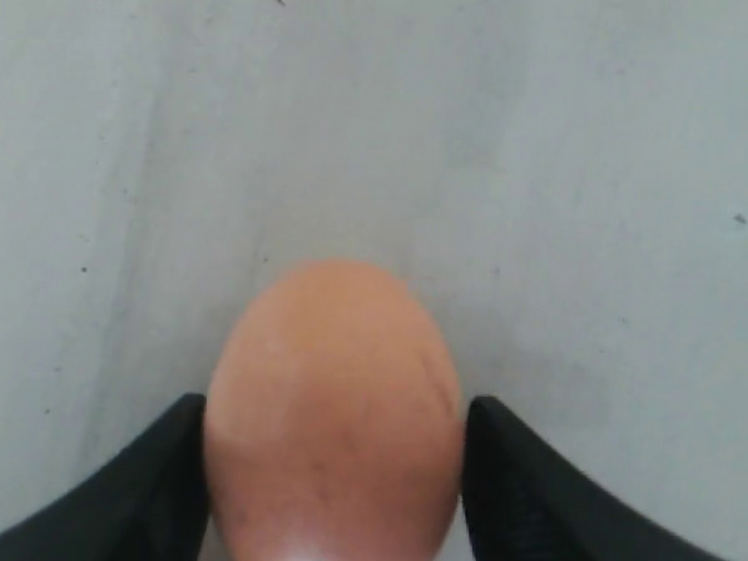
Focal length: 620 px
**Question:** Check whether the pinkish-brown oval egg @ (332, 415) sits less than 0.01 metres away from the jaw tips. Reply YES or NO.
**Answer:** NO

